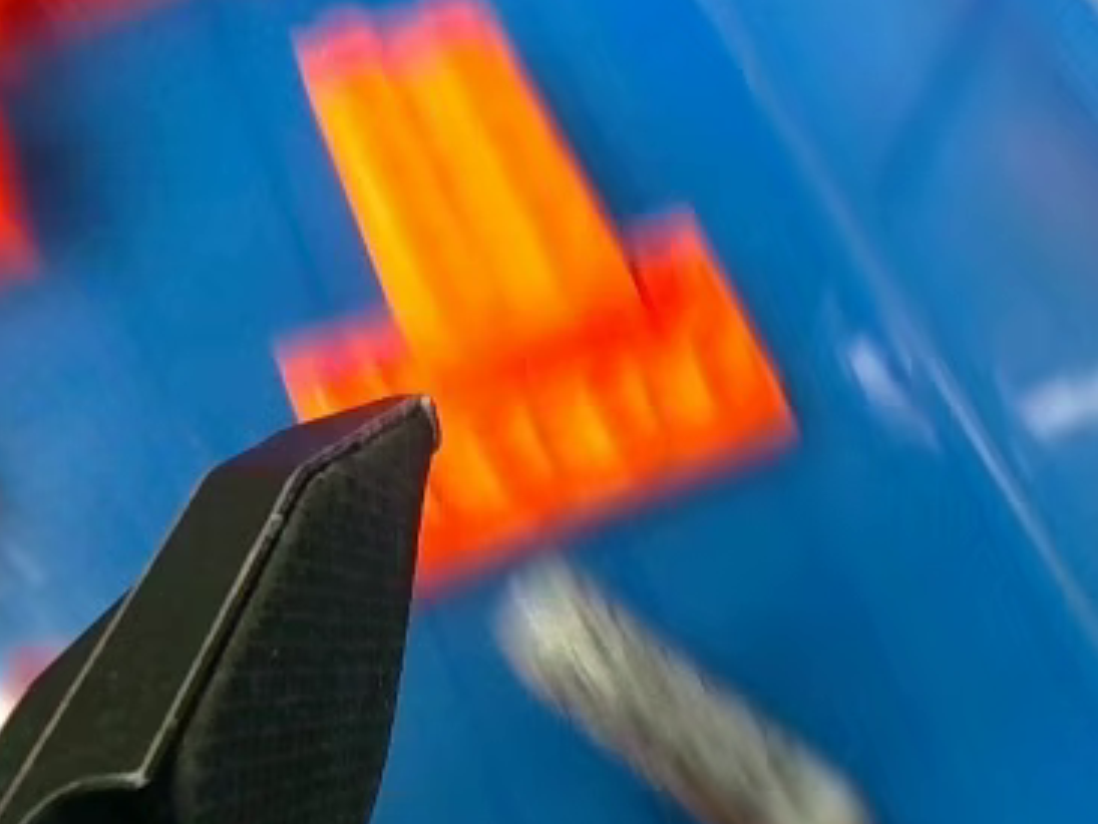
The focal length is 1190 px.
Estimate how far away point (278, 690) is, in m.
0.068
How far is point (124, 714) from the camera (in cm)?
6.0
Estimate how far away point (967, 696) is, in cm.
16.0
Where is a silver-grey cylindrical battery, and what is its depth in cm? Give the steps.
Location: (702, 747)
Endpoints: (646, 781), (722, 687)
Span in the image = √((722 - 646)² + (781 - 687)²) = 121 px
Actual span ≈ 1.5 cm
Depth = focal length · actual span / span in the image = 1190 · 1.5 / 121 = 14.8 cm
